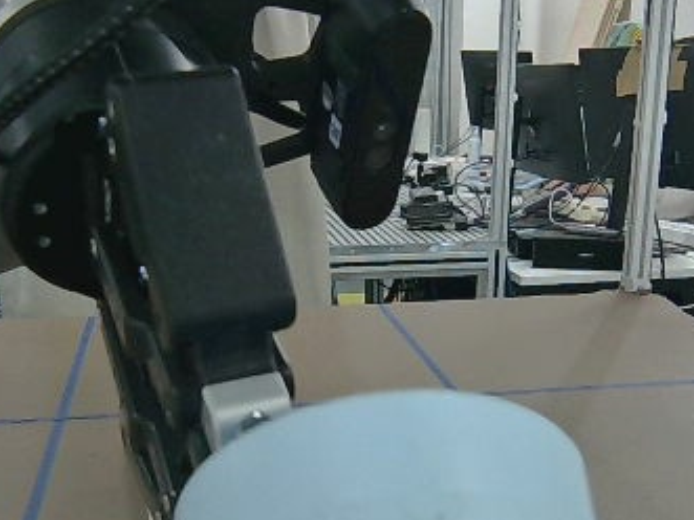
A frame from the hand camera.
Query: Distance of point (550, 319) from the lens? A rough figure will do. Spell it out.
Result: one thousand two hundred ninety-two millimetres
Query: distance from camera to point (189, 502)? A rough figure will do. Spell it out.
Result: one hundred eighty-seven millimetres
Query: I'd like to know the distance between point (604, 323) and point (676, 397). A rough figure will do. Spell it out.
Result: two hundred eighty-two millimetres
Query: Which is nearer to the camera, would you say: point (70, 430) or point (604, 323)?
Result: point (70, 430)
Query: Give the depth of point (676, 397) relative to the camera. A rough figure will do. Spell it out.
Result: nine hundred ninety-one millimetres
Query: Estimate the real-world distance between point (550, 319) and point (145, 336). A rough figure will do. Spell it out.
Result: one thousand eighty millimetres
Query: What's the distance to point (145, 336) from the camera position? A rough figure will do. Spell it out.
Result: two hundred sixty-five millimetres
